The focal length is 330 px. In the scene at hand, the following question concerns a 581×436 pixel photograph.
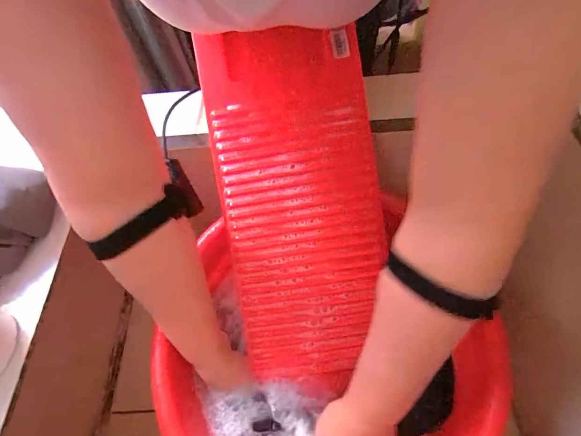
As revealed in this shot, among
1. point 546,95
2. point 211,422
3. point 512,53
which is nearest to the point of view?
point 546,95

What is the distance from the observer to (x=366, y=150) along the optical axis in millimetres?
386

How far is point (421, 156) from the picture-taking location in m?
0.266

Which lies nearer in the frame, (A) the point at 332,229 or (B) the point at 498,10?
(B) the point at 498,10

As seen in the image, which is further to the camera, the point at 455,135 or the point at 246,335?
the point at 246,335

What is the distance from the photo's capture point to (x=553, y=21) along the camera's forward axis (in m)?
0.181

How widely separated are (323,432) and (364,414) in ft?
0.199

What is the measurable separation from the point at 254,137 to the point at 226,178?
0.059 metres

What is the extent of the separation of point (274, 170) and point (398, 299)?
0.201m

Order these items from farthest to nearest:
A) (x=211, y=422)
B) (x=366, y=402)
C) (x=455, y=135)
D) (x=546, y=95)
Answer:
(x=211, y=422) > (x=366, y=402) > (x=455, y=135) > (x=546, y=95)

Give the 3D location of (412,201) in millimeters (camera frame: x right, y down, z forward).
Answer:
(101, -14, 272)

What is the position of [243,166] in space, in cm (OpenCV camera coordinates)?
(-5.7, -6.2, 40.0)

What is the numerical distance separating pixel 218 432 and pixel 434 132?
1.257 feet

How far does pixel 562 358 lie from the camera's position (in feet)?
1.275

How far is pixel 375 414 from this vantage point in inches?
12.48

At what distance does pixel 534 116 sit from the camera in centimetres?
18.8

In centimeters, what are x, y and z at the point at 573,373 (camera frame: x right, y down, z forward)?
(31.9, 17.5, 37.3)

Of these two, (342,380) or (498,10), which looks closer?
(498,10)

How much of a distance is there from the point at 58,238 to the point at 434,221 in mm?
382

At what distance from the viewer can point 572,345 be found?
0.378m

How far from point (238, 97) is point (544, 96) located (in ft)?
0.998

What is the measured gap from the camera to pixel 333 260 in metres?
0.396

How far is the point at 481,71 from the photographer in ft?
0.726
